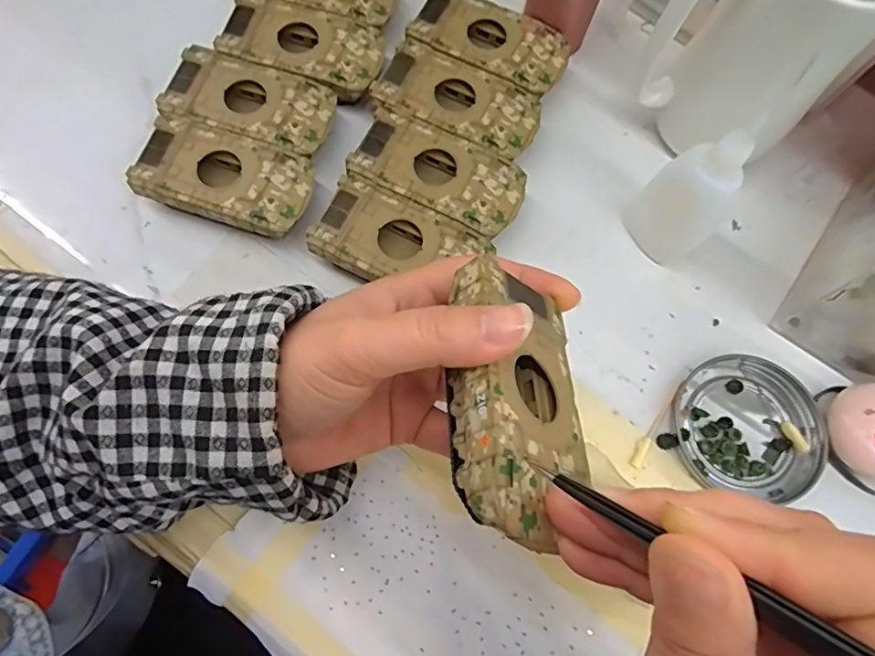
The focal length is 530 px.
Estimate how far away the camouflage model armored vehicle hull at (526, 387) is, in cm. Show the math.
Edges: (494, 257), (513, 540)
Real size ≈ 9.5 cm
Size in the image = √((513 - 494)² + (540 - 257)²) = 284 px
Depth = focal length · real size / size in the image = 530 · 9.5 / 284 = 17.7 cm
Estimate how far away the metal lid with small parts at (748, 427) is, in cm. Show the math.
Edges: (656, 438), (827, 438)
Real size ≈ 9.2 cm
Size in the image = 827 - 656 = 171 px
Depth = focal length · real size / size in the image = 530 · 9.2 / 171 = 28.5 cm
